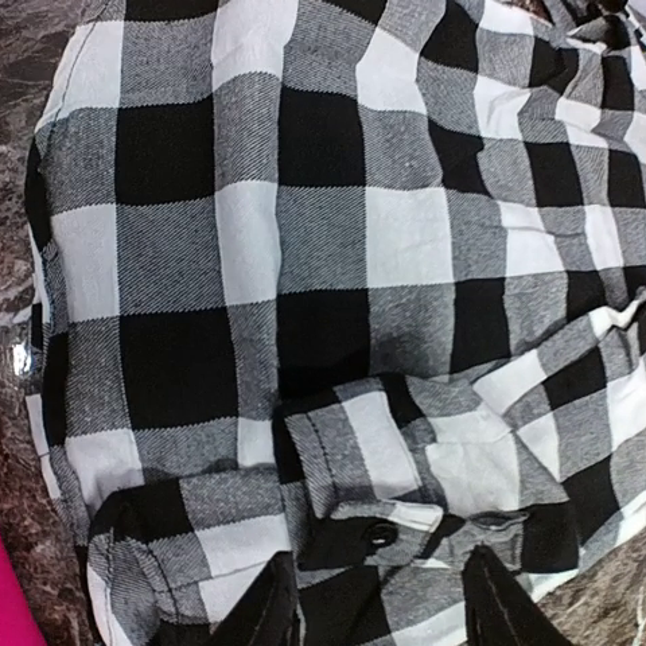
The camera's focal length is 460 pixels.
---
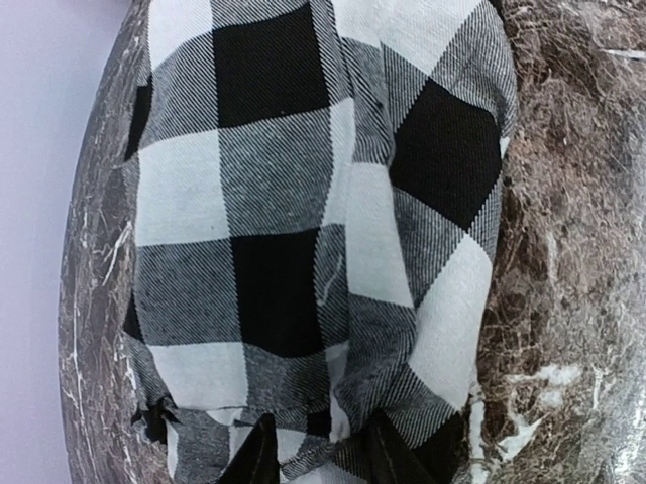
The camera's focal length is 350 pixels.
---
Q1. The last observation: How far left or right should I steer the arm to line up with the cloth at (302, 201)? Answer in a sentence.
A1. That's 0.7 centimeters left.

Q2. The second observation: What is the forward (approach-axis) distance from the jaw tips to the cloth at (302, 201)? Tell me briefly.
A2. The cloth at (302, 201): 4.2 centimeters.

